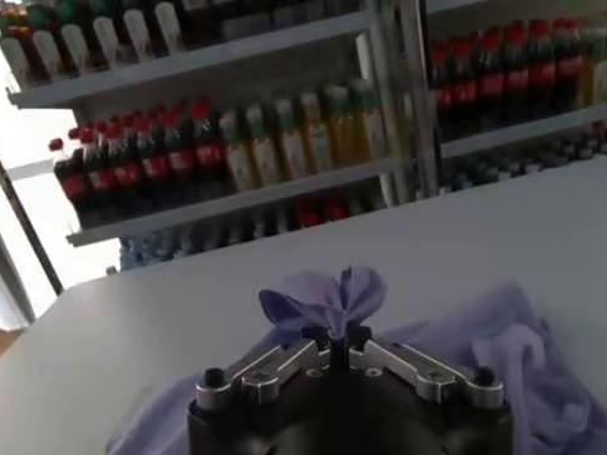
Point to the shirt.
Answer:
(508, 346)

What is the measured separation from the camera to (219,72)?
1298 mm

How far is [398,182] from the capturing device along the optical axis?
1098 mm

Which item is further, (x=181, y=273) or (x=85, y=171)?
(x=85, y=171)

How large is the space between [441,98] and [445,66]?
8.1cm

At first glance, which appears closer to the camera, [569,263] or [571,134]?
[569,263]

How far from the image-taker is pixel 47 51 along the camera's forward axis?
968mm

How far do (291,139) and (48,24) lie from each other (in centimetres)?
62.2

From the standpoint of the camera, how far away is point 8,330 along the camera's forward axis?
1910 millimetres

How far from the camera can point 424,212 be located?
0.528m

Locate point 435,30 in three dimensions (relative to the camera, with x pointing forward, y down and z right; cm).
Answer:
(130.0, -63.0, 42.4)

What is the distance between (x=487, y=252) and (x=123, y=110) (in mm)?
1253

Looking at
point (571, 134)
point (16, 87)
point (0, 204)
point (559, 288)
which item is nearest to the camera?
point (559, 288)

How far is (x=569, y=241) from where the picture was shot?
1.287ft

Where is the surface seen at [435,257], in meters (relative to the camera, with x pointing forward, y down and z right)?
(0.421, 0.032, 0.138)

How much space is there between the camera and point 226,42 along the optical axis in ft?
3.172

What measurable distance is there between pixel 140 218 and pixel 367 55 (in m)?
0.866

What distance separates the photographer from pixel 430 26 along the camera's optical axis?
129.4 centimetres
